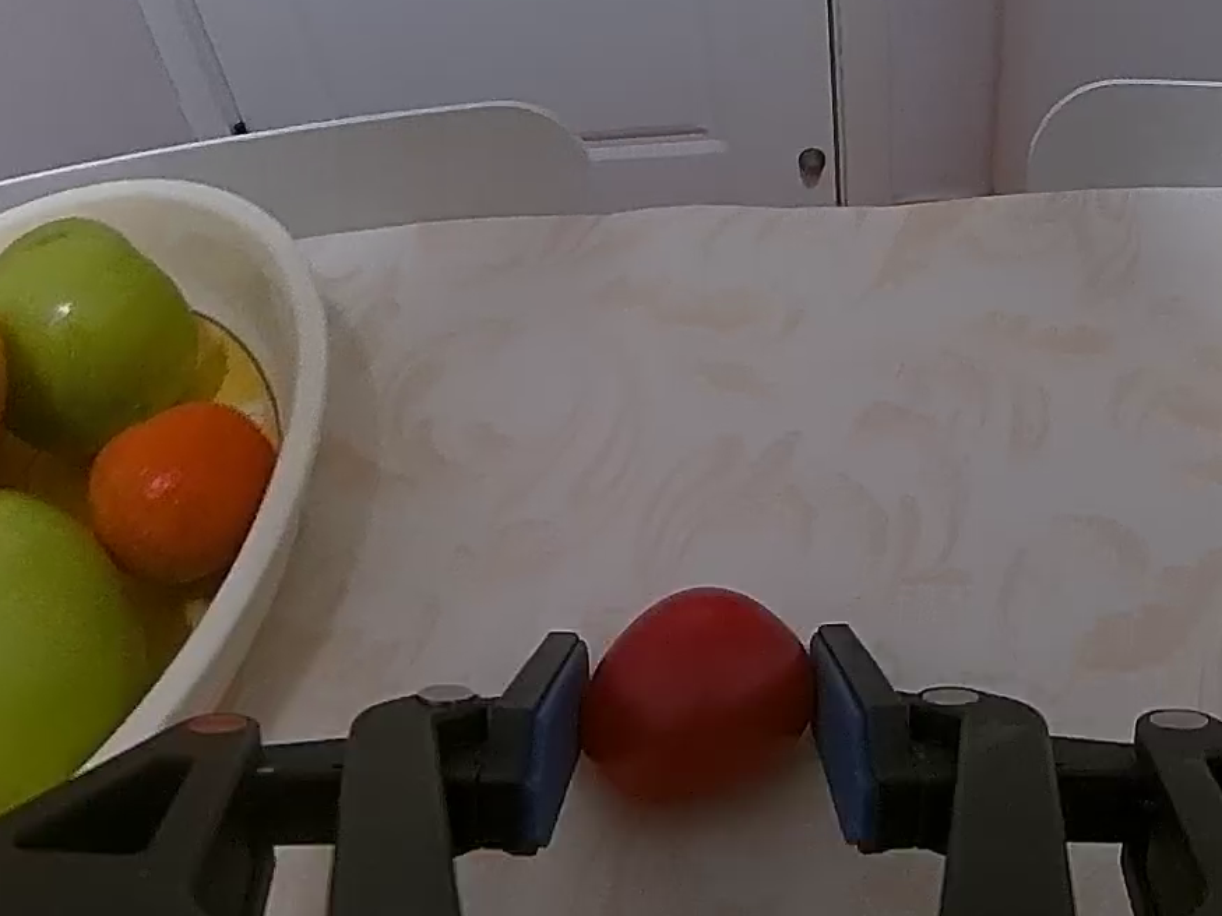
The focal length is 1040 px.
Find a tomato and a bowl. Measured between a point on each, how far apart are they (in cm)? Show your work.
Tomato: pixel (703, 691), depth ≈ 13.7 cm
Bowl: pixel (229, 257), depth ≈ 22.2 cm
Difference in the image plane ≈ 13.2 cm
Depth difference = 22.2 - 13.7 = 8.5 cm
Straight-line distance = sqrt(difference in the image plane^2 + depth difference^2) = sqrt(13.2^2 + 8.5^2) = 15.7 cm
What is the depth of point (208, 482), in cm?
16.5
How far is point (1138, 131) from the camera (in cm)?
22.2
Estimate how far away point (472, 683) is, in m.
0.173
